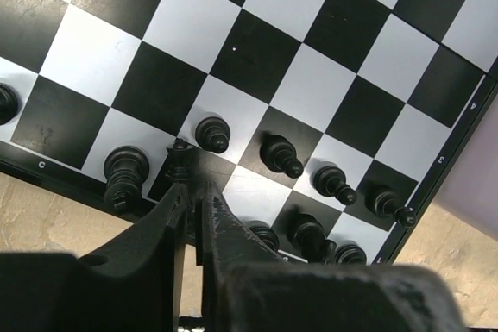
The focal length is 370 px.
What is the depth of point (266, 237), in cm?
18.0
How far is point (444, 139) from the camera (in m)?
0.191
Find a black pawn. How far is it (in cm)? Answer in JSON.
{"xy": [279, 155], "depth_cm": 16.9}
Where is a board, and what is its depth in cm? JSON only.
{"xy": [329, 30], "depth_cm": 16.7}
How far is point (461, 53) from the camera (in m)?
0.181
